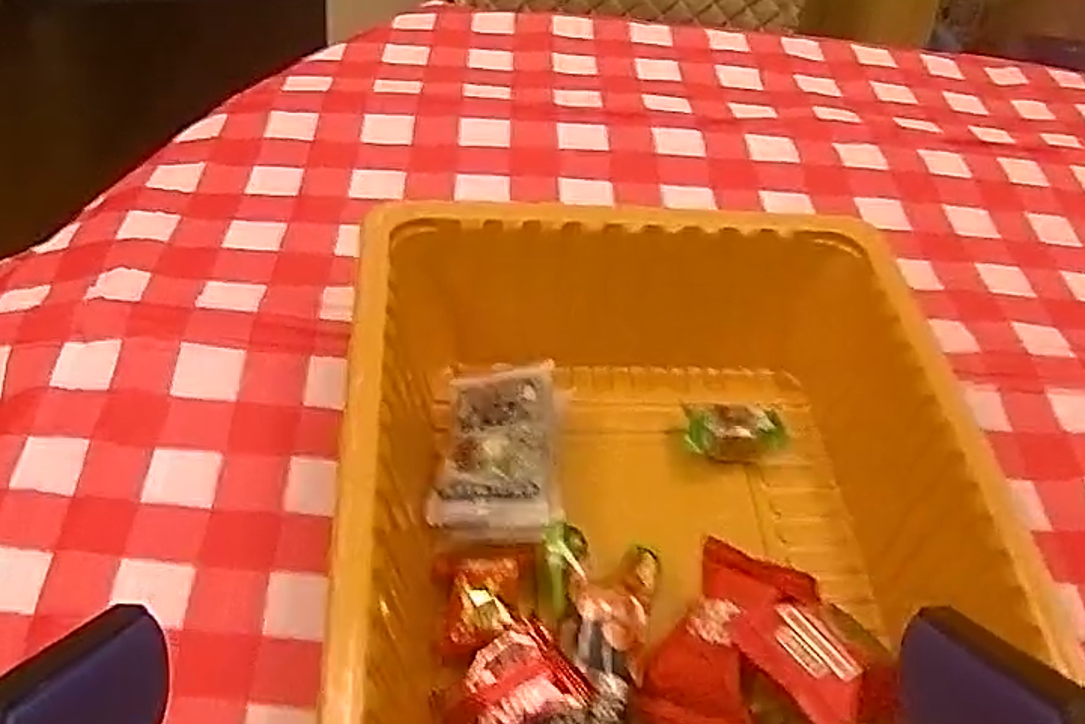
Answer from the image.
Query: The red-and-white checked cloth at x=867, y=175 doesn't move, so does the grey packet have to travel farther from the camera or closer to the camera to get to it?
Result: Farther.
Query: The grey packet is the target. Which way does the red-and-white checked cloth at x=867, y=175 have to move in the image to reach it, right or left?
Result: Left.
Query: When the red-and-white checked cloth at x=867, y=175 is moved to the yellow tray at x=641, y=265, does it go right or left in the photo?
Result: Left.
